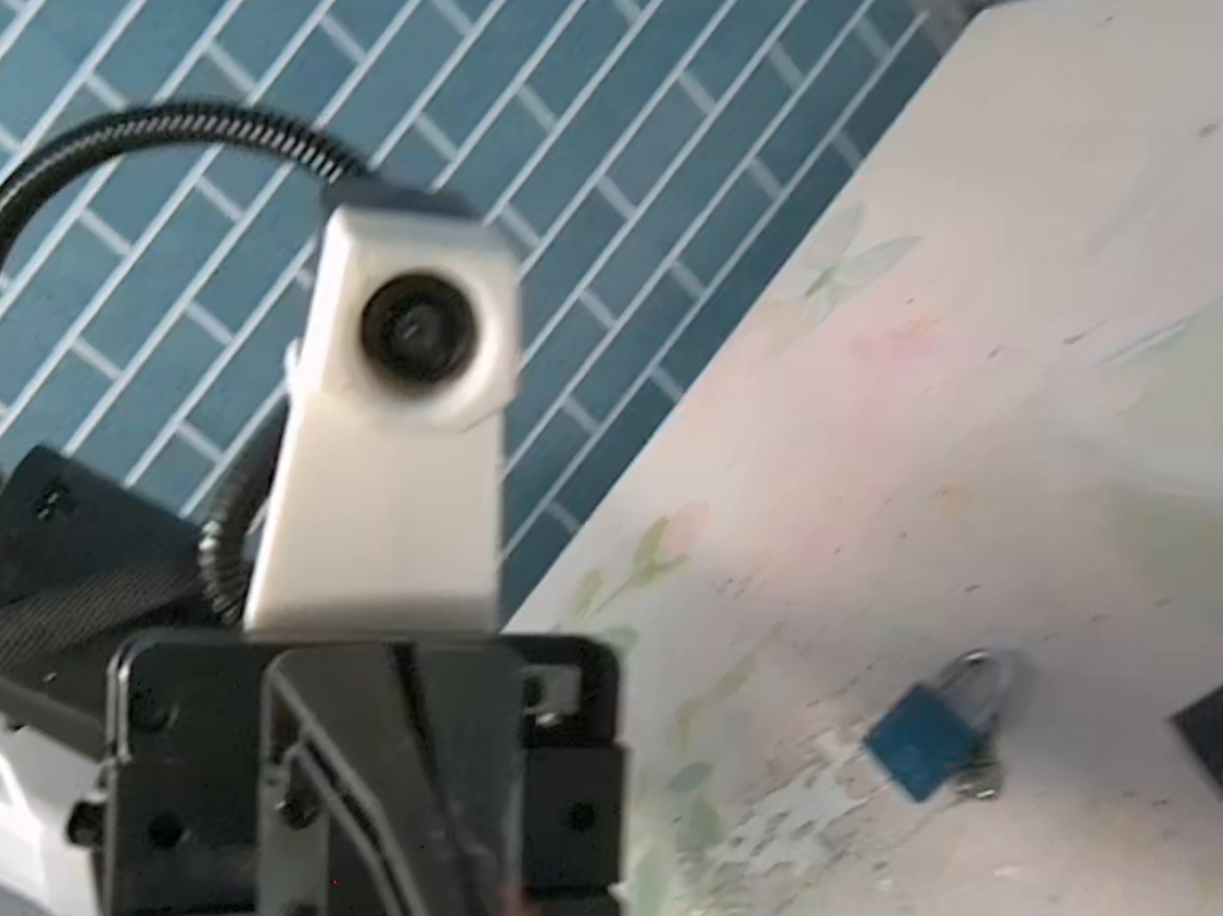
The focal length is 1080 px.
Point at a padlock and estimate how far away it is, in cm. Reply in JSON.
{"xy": [936, 731], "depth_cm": 41.9}
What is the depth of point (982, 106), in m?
0.69
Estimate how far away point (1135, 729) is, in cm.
37.4
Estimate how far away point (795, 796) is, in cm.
47.2
